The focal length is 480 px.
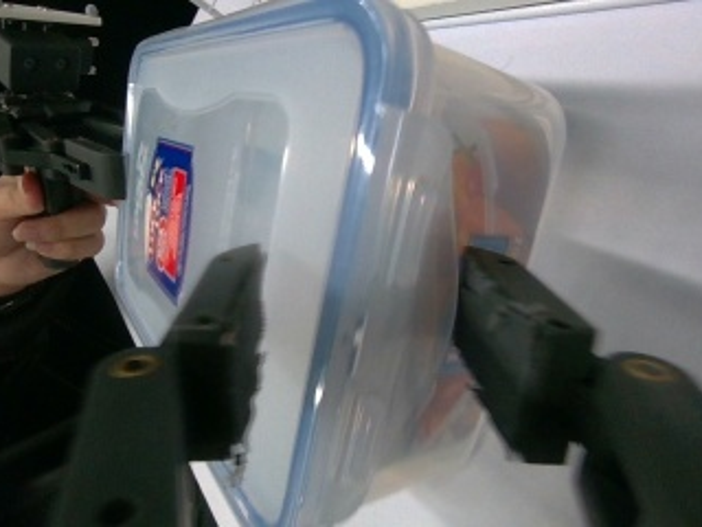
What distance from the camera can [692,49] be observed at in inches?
5.63

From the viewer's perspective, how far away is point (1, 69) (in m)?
0.262

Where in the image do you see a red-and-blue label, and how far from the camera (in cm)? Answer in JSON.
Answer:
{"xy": [167, 220], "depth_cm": 18.2}

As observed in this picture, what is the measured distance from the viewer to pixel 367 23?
0.259 ft

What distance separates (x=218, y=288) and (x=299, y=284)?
19 millimetres

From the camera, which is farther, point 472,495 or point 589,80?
point 589,80

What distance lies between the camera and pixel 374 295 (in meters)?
0.083

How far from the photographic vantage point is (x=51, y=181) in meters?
0.274

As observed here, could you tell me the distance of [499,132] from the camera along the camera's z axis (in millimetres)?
107

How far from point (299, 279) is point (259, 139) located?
39mm

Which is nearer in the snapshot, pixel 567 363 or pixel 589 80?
pixel 567 363

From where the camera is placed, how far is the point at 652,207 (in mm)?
136

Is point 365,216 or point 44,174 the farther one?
point 44,174

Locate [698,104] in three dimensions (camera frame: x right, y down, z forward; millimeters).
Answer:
(94, -43, 137)

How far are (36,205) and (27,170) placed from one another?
21mm

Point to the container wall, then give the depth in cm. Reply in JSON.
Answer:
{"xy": [494, 141], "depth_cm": 10.7}

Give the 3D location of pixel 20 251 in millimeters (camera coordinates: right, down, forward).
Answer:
(-236, -9, 321)

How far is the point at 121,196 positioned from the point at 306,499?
19.4 cm

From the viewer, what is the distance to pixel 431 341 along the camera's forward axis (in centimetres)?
9.7
